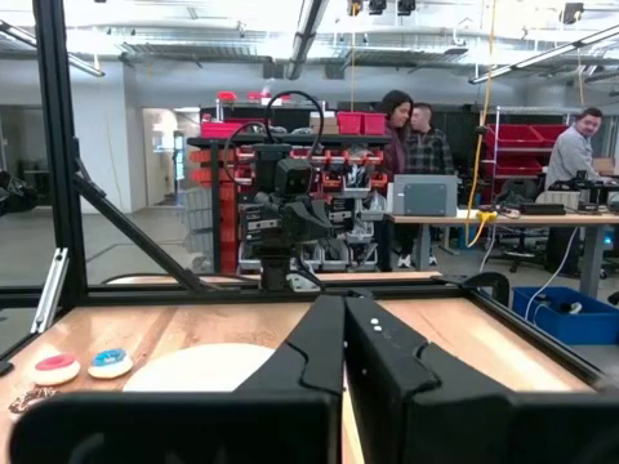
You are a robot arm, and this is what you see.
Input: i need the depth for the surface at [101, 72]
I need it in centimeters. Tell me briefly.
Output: In this image, the depth of the surface at [101, 72] is roughly 478.5 centimeters.
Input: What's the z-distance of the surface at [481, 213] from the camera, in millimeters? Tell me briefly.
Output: The surface at [481, 213] appears at a camera distance of 2271 millimeters.
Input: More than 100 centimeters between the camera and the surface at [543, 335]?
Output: No.
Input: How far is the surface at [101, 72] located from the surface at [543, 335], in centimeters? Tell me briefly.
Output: The surface at [543, 335] lies at a distance from the surface at [101, 72] of about 540.2 centimeters.
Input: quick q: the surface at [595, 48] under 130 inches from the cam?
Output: No.
